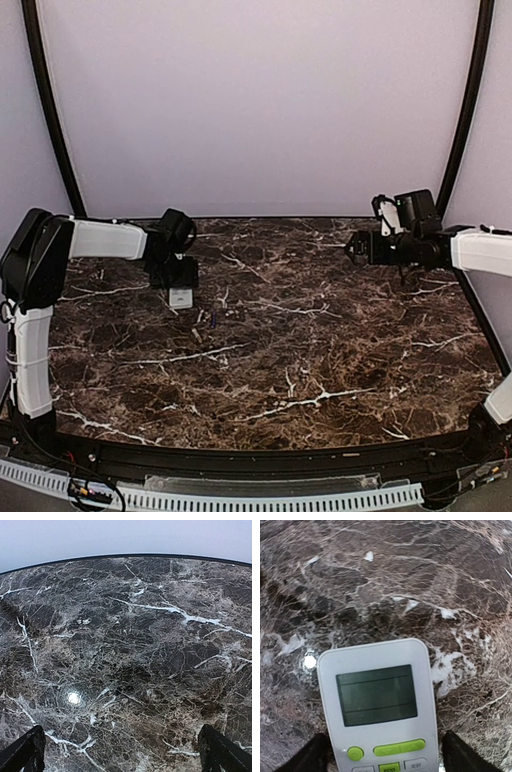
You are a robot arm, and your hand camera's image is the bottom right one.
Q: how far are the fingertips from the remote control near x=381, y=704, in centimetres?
2.9 centimetres
